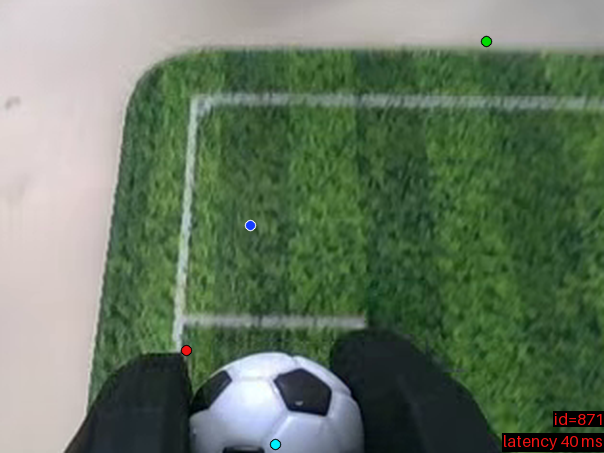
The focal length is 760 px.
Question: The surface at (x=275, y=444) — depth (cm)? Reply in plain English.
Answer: That's 7.7 cm.

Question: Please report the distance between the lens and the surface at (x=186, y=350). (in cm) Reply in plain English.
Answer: Roughly 12.4 cm.

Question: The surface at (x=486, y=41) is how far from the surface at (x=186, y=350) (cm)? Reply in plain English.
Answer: The distance is about 9.3 cm.

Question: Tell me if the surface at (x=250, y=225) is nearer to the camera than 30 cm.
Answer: yes

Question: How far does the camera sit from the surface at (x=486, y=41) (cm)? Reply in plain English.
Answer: Roughly 16.8 cm from the viewpoint.

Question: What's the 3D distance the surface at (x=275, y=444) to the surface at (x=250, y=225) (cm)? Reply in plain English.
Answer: Just about 6.6 cm.

